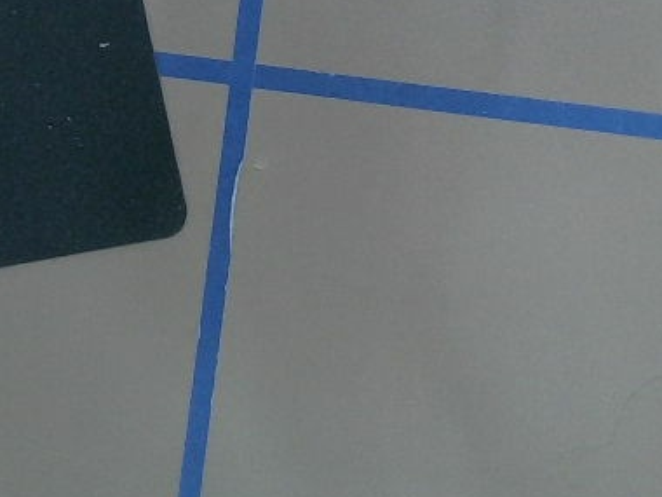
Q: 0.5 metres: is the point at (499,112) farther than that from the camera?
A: Nope
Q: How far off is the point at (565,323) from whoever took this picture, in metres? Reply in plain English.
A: That's 0.335 metres.
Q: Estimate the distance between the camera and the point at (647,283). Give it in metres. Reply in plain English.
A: The camera is 0.328 metres from the point at (647,283).
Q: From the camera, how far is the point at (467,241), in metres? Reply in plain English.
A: I'd say 0.334 metres.
